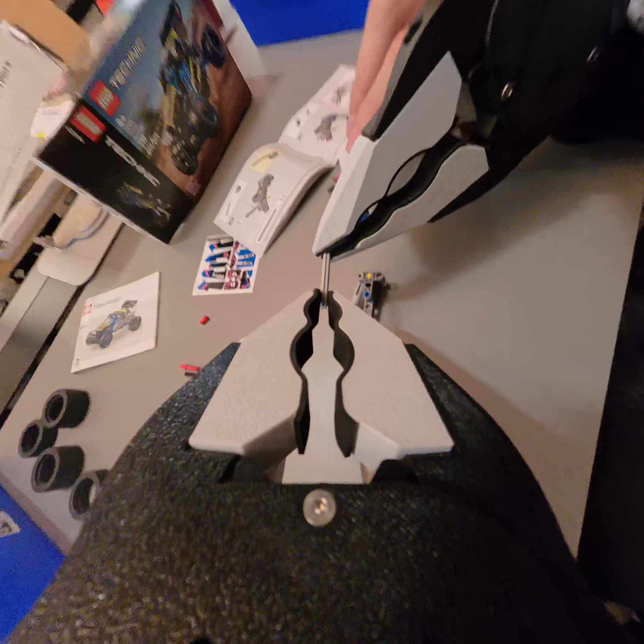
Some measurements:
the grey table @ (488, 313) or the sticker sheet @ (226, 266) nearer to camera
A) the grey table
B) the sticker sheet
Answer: A
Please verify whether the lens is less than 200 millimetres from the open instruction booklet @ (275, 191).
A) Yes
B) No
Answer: B
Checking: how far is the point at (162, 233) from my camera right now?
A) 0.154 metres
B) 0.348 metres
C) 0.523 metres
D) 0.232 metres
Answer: B
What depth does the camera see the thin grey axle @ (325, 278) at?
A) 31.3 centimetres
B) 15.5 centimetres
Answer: B
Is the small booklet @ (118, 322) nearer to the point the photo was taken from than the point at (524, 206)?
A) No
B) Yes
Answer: A
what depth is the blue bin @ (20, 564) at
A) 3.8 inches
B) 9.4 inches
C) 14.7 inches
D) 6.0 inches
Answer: B
